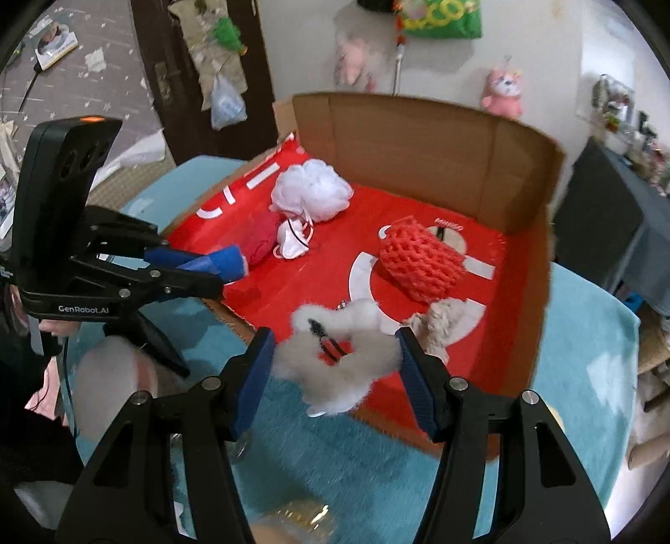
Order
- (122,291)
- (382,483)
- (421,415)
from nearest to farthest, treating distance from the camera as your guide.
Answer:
(421,415), (122,291), (382,483)

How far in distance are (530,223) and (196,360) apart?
1.268 feet

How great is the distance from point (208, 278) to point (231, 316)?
6.4cm

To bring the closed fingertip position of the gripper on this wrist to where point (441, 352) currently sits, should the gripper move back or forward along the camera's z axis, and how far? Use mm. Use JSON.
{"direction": "forward", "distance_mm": 34}

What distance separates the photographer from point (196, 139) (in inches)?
46.58

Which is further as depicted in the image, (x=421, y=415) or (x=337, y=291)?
(x=337, y=291)

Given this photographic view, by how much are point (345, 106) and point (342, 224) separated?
0.156 metres

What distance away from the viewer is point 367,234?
0.291 m

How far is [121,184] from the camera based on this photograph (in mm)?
898

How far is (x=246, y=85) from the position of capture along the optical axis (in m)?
1.256

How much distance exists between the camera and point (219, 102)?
1.095 m

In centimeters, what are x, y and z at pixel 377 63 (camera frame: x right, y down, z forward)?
(21.8, -99.5, 96.2)

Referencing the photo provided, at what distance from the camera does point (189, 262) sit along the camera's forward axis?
0.157 m

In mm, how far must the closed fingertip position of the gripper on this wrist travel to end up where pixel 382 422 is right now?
66

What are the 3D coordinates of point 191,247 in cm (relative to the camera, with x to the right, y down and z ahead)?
(-17.3, -2.4, 28.2)

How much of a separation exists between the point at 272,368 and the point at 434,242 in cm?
16.3

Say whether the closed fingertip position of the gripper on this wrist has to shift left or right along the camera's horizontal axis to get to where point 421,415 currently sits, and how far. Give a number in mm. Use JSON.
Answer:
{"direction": "right", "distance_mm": 29}

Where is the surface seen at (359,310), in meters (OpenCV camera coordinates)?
(0.014, 0.022, 0.128)

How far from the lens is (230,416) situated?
0.207ft

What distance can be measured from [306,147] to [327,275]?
0.758 feet

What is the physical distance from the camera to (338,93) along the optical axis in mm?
277

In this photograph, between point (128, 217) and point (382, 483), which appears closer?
point (382, 483)

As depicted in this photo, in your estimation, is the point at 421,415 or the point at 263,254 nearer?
the point at 421,415

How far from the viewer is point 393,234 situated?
8.25 inches

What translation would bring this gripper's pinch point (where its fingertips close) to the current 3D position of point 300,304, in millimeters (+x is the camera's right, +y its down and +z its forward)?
(-32, -1, 109)

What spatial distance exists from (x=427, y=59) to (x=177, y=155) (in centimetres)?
134.1

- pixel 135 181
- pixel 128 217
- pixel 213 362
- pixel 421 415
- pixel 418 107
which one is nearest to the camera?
pixel 421 415
